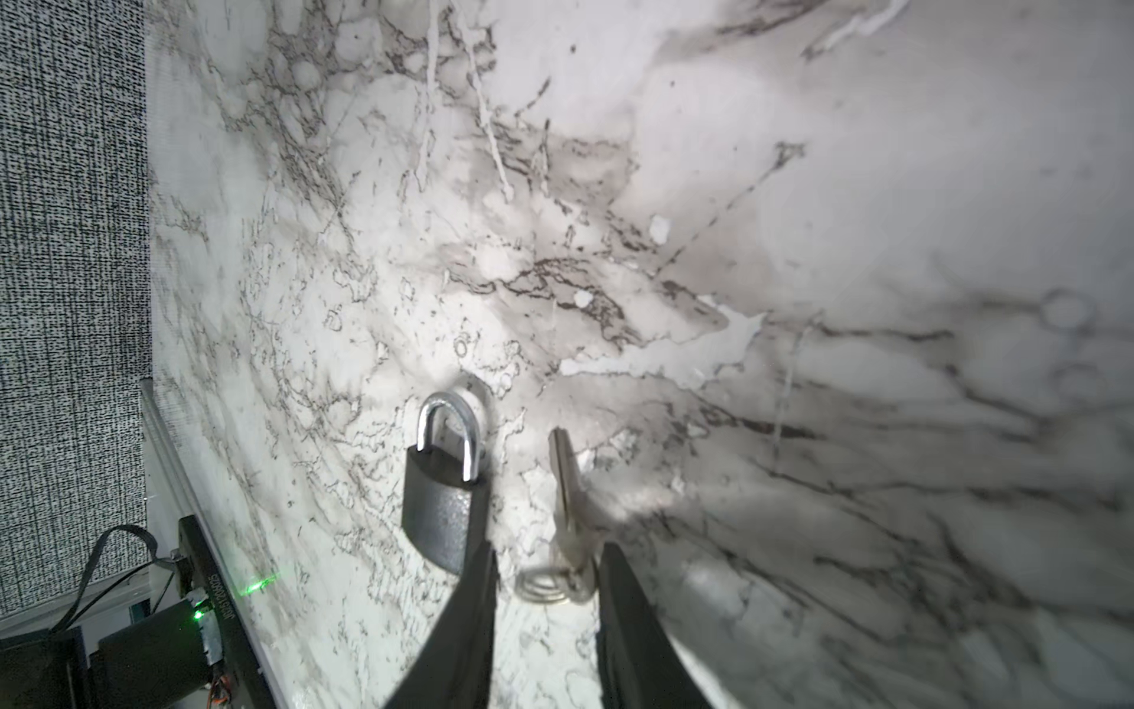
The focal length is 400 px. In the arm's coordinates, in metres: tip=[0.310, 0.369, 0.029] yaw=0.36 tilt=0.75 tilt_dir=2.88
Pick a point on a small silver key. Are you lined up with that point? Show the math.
Small silver key: pixel (566, 479)
Going straight down, the gripper lands at: (573, 543)
Error right in the image ≈ -0.004 m
Error up in the image ≈ 0.015 m
Image right, in the arm's axes = (cos(yaw), sin(yaw)) = (cos(0.36), sin(0.36)) = (0.936, 0.352)
Image up, in the arm's axes = (-sin(yaw), cos(yaw)) = (-0.352, 0.936)
Move = error right × image right + error up × image up = -0.004 × (0.936, 0.352) + 0.015 × (-0.352, 0.936) = (-0.009, 0.013) m
Goal = tip + move = (0.310, 0.369) + (-0.009, 0.013) = (0.301, 0.382) m
Length of the move = √((-0.009)² + 0.013²) = 0.016 m
Lined up (within 0.02 m)? 0.016 < 0.02, so yes
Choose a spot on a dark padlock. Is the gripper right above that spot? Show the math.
Dark padlock: pixel (439, 516)
Going straight down, the gripper lands at: (573, 543)
Error right in the image ≈ -0.043 m
Error up in the image ≈ -0.002 m
Image right, in the arm's axes = (cos(yaw), sin(yaw)) = (cos(0.36), sin(0.36)) = (0.936, 0.352)
Image up, in the arm's axes = (-sin(yaw), cos(yaw)) = (-0.352, 0.936)
Move = error right × image right + error up × image up = -0.043 × (0.936, 0.352) + (-0.002) × (-0.352, 0.936) = (-0.040, -0.017) m
Goal = tip + move = (0.310, 0.369) + (-0.040, -0.017) = (0.270, 0.352) m
Length of the move = √((-0.040)² + (-0.017)²) = 0.043 m
Lined up (within 0.02 m)? 0.043 ≥ 0.02, so no
